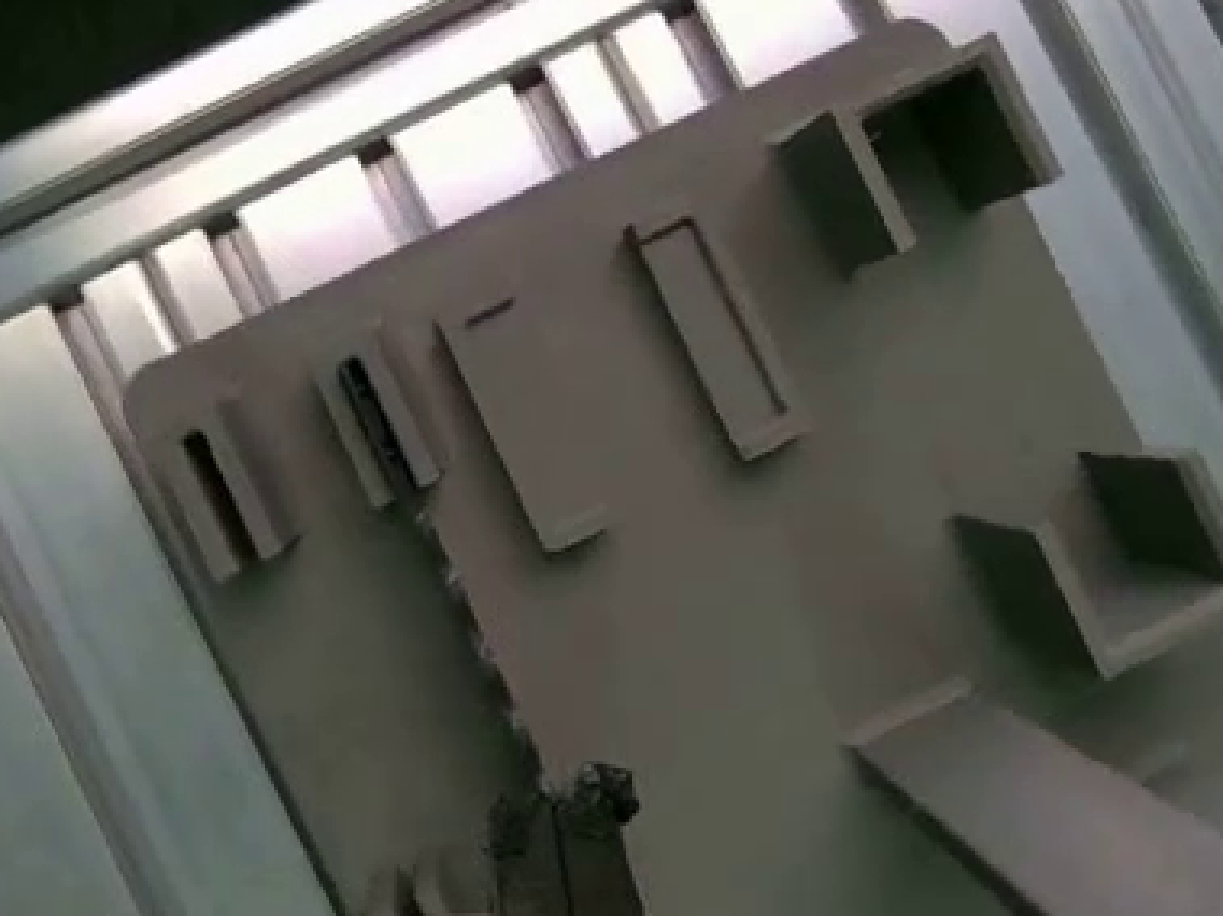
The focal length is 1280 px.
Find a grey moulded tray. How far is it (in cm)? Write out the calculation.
Position in the image: (724, 449)
Edges: (296, 802), (1124, 410)
Size in the image = sqrt((1124 - 296)^2 + (802 - 410)^2) = 916 px
Real size: about 20.9 cm
Distance from the camera = focal length * real size / size in the image = 1280 * 20.9 / 916 = 29.2 cm
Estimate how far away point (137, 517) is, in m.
0.29
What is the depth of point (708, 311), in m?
0.28
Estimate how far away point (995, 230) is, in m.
0.29
